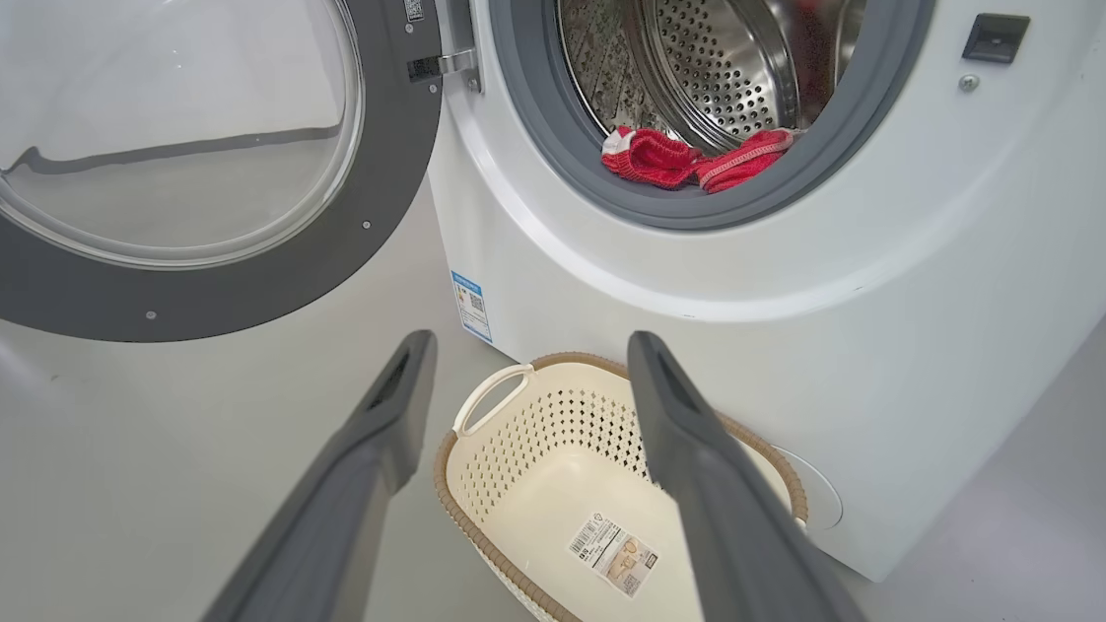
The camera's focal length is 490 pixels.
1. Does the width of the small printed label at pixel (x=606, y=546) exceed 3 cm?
Yes.
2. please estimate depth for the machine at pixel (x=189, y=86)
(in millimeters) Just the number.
366
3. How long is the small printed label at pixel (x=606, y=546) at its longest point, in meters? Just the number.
0.081
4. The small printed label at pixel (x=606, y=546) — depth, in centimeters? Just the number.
50.9
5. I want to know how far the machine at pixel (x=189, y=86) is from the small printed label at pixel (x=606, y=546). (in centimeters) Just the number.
56.4
